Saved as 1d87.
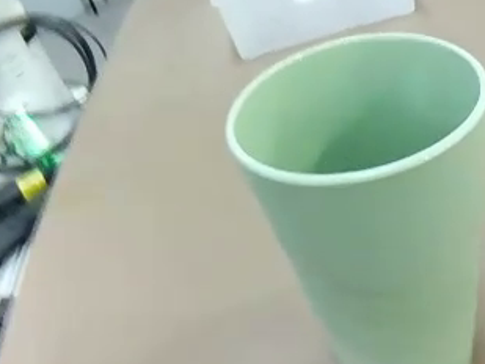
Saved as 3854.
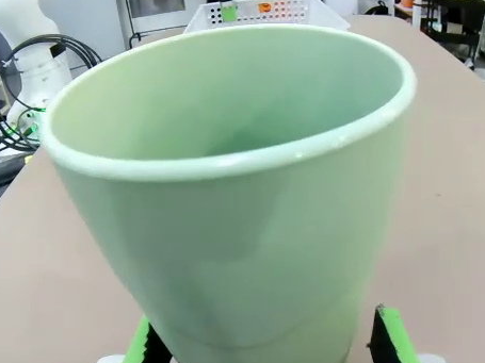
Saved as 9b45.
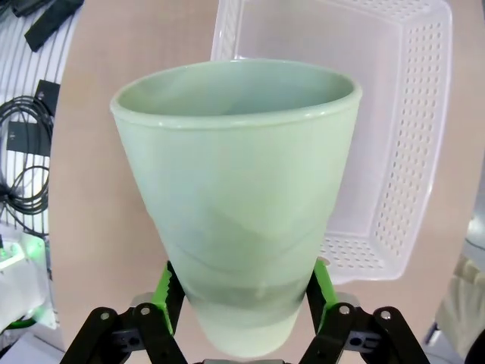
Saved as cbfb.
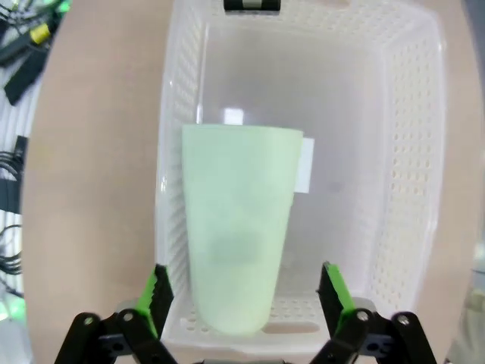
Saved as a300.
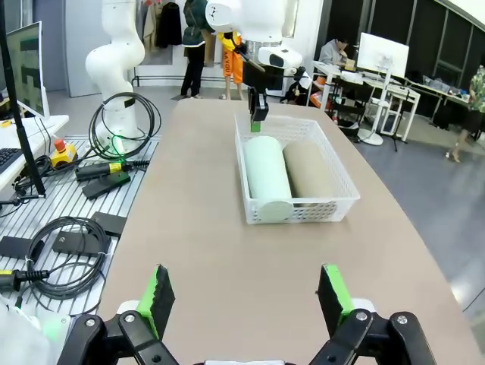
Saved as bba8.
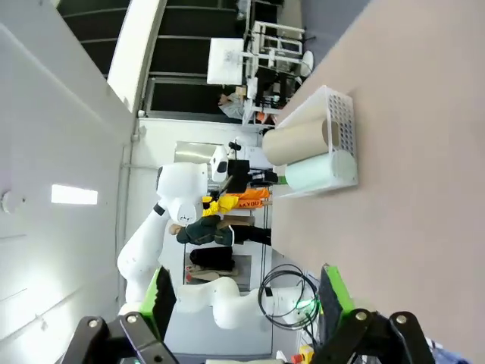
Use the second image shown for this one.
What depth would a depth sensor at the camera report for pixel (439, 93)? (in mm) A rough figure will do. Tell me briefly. It's about 436 mm away.
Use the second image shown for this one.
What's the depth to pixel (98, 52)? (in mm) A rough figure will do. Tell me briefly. Somewhere near 3811 mm.
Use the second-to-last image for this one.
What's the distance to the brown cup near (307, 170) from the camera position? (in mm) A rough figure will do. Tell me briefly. I'd estimate 516 mm.
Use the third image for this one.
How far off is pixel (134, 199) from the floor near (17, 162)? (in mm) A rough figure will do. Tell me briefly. Somewhere around 364 mm.
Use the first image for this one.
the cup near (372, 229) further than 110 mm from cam Yes
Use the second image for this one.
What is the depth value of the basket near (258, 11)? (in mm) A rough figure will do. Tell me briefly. Roughly 669 mm from the viewpoint.
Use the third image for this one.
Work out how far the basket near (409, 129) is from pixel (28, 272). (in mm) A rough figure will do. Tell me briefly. I'd say 696 mm.
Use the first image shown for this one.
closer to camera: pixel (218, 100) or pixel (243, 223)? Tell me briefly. Pixel (243, 223) is closest.
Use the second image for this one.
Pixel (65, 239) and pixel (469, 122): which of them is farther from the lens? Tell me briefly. Pixel (469, 122) is deeper.
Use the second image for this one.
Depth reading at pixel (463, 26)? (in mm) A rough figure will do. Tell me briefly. Looks like 2314 mm.
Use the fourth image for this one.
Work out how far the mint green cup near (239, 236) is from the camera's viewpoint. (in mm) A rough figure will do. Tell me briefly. It's roughly 169 mm from the lens.
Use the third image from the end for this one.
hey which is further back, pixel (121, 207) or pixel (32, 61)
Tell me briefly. Pixel (32, 61) is further away.
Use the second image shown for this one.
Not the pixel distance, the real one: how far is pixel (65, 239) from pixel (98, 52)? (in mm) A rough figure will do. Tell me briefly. Roughly 4051 mm.
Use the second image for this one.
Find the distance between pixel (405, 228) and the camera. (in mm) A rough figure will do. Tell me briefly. About 257 mm from the camera.
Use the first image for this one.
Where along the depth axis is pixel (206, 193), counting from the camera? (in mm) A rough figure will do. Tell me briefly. That's 435 mm.
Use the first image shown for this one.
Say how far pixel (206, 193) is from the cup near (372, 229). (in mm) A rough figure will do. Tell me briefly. ~279 mm
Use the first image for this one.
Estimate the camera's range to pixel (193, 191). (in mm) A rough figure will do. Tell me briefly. Estimated at 442 mm.
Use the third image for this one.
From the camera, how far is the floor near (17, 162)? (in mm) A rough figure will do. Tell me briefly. I'd estimate 425 mm.
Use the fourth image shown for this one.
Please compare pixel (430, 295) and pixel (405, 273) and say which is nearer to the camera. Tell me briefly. Pixel (405, 273) is in front.
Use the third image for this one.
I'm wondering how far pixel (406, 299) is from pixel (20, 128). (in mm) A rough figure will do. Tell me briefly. approx 731 mm
